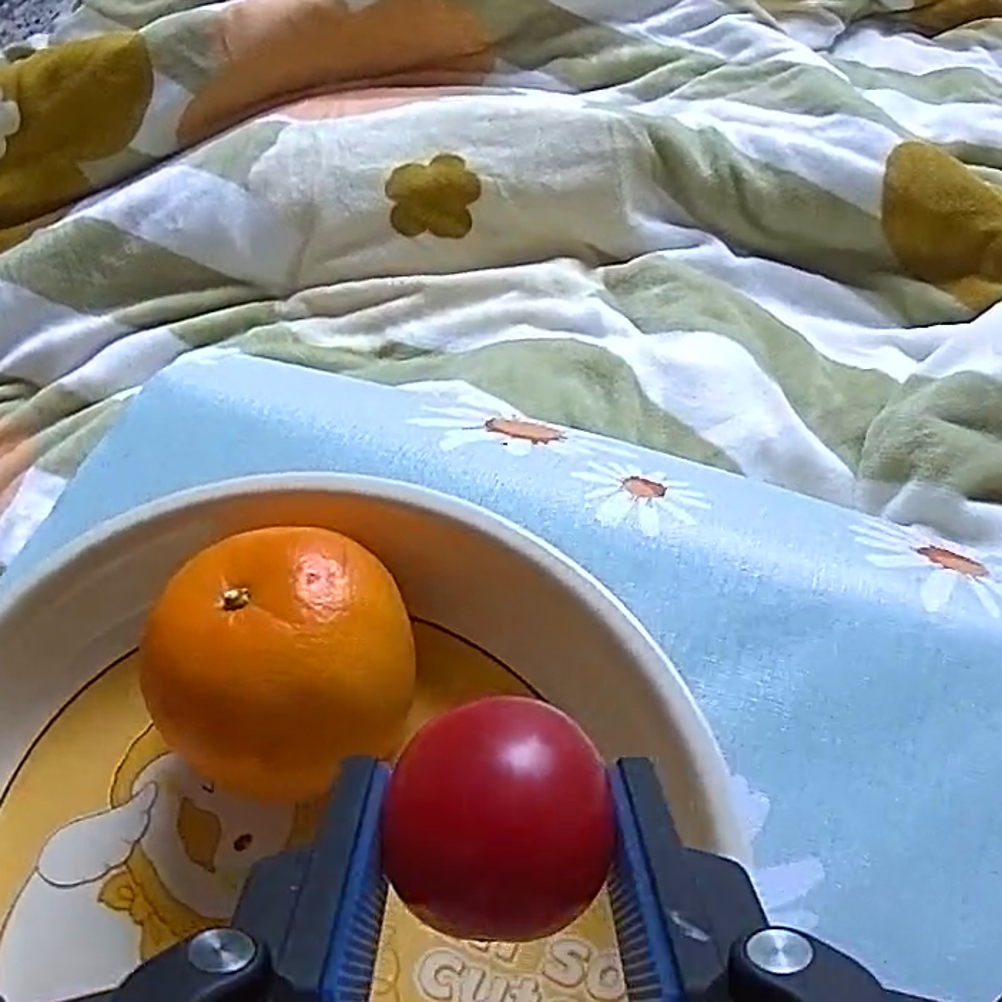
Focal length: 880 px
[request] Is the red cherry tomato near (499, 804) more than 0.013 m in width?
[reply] Yes.
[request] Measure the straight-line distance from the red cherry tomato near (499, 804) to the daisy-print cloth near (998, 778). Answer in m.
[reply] Approximately 0.133 m.
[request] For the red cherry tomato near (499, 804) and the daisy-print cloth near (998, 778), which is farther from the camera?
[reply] The daisy-print cloth.
